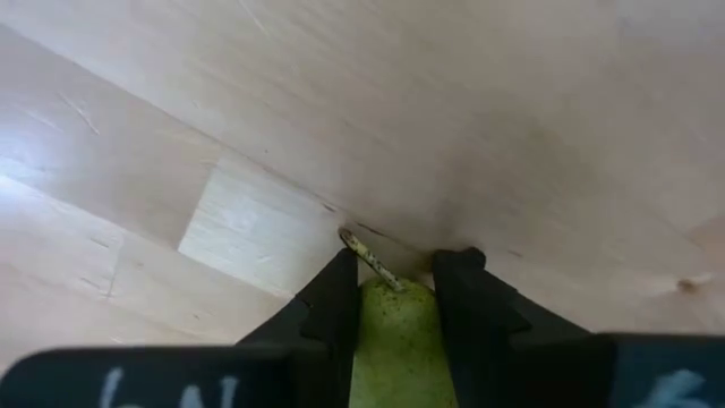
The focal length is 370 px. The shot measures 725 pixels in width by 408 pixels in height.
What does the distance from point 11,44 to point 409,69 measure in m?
0.084

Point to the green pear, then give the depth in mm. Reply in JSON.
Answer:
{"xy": [394, 339], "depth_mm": 89}

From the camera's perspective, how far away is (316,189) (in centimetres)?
9.3

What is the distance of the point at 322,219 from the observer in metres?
0.099

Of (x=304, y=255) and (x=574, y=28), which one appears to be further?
(x=304, y=255)

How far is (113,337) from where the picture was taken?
5.93 inches

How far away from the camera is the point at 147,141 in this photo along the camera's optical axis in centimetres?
8.9

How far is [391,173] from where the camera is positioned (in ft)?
0.290

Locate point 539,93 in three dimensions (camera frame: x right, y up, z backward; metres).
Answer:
(0.036, 0.022, -0.073)

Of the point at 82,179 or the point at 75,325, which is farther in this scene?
the point at 75,325

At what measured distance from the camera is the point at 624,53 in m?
0.067

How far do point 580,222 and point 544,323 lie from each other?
0.141ft

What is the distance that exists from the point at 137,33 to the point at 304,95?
0.116 ft

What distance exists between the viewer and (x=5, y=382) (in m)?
0.034

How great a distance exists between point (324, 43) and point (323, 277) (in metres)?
0.049

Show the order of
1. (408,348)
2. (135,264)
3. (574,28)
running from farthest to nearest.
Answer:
(135,264)
(408,348)
(574,28)

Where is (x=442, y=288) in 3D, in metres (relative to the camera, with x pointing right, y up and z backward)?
(0.020, -0.021, -0.090)

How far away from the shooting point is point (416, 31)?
6.8cm
